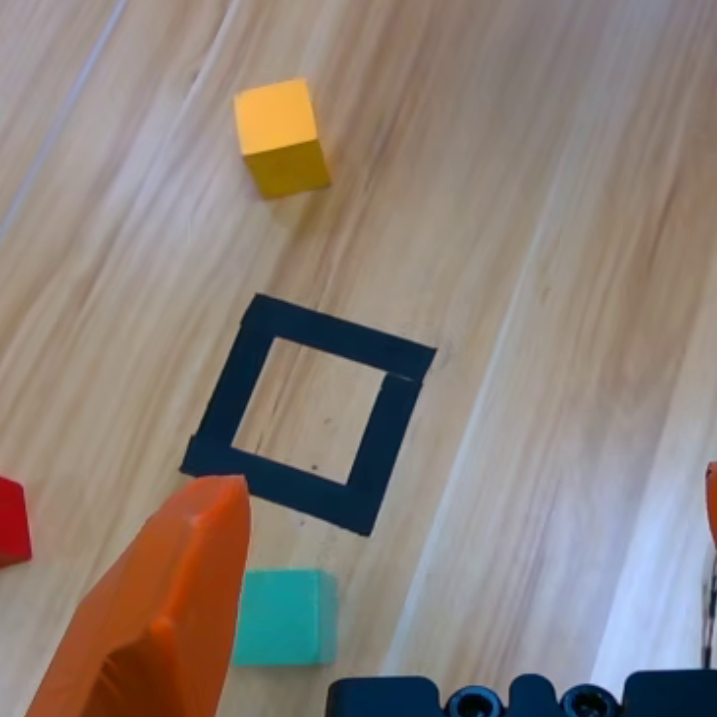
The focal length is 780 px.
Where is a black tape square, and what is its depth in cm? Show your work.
Location: (348, 505)
Edges: (275, 502), (339, 318)
Apparent size = √((339 − 275)² + (502 − 318)²) = 195 px
Actual size ≈ 10.1 cm
Distance from the camera = focal length × actual size ÷ apparent size = 780 × 10.1 ÷ 195 = 40.4 cm
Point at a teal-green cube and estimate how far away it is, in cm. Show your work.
Location: (287, 609)
Edges: (284, 570), (284, 664)
Apparent size = 664 − 570 = 94 px
Actual size ≈ 3.9 cm
Distance from the camera = focal length × actual size ÷ apparent size = 780 × 3.9 ÷ 94 = 32.4 cm
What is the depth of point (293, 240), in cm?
41.6
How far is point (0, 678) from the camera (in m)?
0.369
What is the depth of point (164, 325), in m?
0.409
